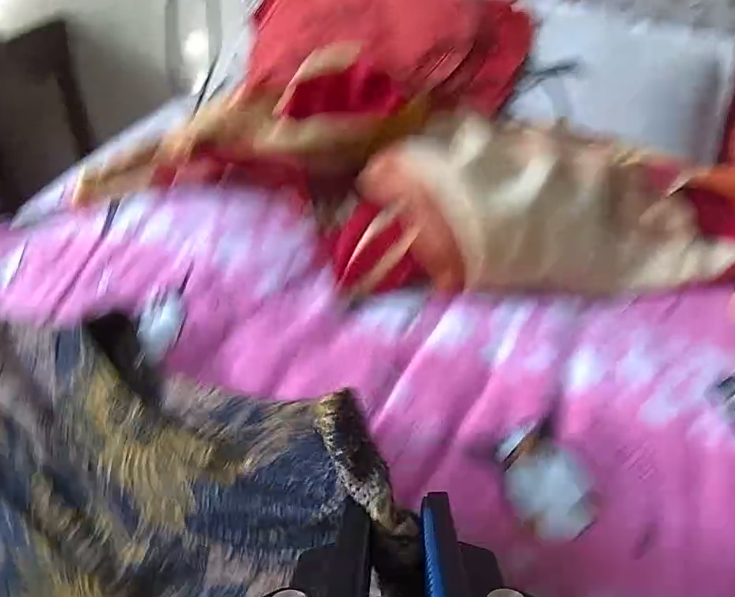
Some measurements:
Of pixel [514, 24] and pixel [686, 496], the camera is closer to pixel [686, 496].
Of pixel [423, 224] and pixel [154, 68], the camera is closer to pixel [423, 224].
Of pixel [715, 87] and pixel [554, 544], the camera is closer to pixel [554, 544].
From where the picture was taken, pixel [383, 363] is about 7.8in away.
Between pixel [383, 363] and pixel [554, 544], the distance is 3.9in.
